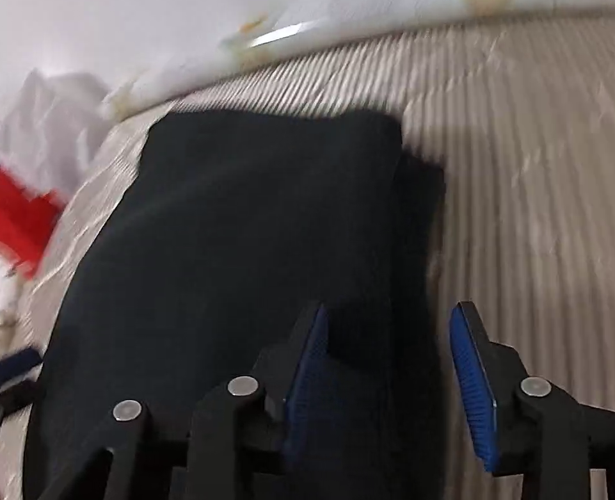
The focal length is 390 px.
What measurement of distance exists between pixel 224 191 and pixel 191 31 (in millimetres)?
352

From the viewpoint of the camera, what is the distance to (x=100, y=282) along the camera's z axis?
22.5cm

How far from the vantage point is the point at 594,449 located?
5.6 centimetres

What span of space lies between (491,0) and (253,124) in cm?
23.5

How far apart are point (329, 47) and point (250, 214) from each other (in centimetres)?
26.0

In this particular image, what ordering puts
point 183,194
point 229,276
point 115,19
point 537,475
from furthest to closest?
point 115,19, point 183,194, point 229,276, point 537,475

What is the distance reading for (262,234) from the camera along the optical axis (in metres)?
0.179

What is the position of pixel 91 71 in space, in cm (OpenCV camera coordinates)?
(-37.5, -27.4, 53.5)

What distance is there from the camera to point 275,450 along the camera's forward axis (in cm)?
6.9

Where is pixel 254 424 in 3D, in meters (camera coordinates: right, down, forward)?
(-0.012, 0.035, 0.075)

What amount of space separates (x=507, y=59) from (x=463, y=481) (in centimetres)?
29.2

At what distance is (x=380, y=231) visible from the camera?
155 millimetres

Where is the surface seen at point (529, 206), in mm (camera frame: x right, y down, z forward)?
(121, -23, 191)

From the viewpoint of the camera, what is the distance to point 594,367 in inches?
5.33

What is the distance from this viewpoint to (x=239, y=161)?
0.216 metres

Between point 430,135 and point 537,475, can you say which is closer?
point 537,475

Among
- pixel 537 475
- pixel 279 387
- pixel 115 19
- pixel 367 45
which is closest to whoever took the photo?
pixel 537 475

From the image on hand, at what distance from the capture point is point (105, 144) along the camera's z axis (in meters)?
0.537

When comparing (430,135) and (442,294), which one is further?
(430,135)

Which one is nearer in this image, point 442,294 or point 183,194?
point 442,294

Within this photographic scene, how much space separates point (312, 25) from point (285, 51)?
4.1 centimetres

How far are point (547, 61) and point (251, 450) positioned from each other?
0.315 meters

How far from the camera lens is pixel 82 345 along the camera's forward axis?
0.203 metres
